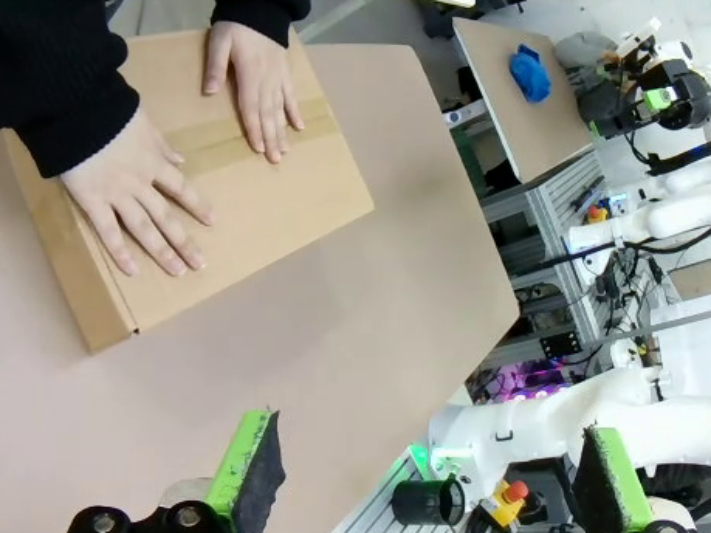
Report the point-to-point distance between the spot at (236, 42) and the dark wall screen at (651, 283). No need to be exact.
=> I can't see the dark wall screen here.
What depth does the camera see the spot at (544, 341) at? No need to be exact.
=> 2.0 meters
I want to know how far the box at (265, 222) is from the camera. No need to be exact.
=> 0.5 meters
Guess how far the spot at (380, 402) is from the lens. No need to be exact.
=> 0.7 meters
